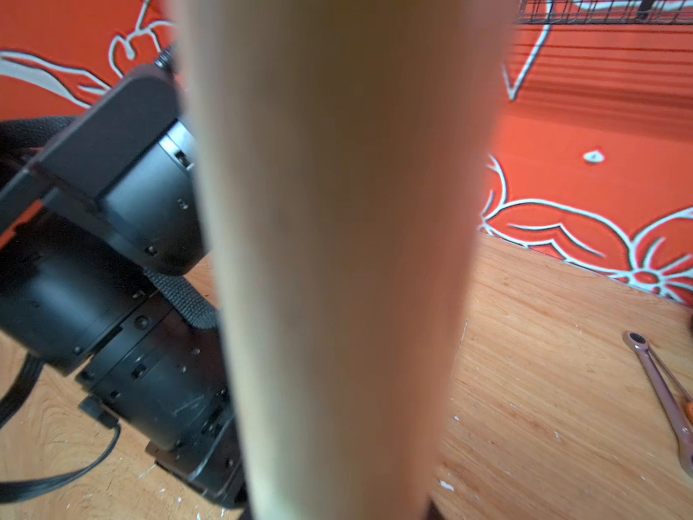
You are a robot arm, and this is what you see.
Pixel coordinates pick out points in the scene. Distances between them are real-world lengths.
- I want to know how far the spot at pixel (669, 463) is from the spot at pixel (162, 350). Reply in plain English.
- The distance of the spot at pixel (669, 463) from the spot at pixel (162, 350) is about 0.390 m.
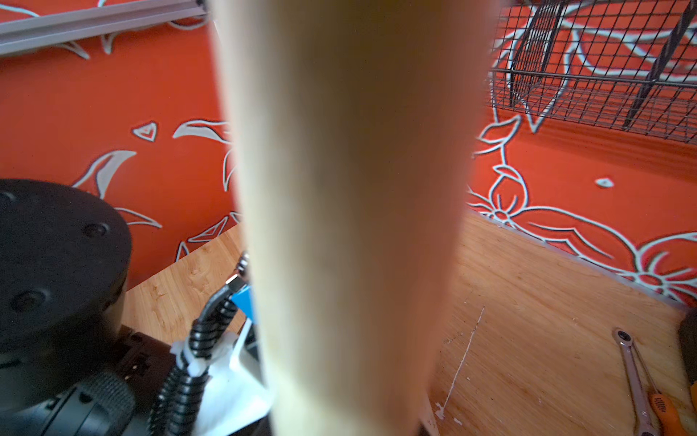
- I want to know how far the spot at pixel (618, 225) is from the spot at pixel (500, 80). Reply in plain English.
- The distance of the spot at pixel (618, 225) from the spot at pixel (500, 80) is about 0.303 m.
